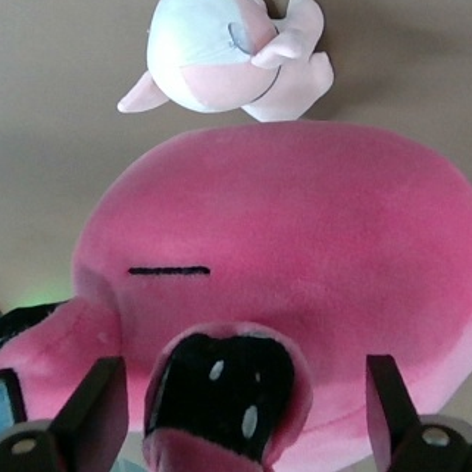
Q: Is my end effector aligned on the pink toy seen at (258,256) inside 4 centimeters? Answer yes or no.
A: Yes
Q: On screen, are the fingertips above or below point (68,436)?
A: Above
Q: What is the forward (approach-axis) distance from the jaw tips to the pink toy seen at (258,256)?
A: 0.032 meters
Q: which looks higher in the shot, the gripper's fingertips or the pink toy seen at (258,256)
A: The pink toy seen at (258,256)
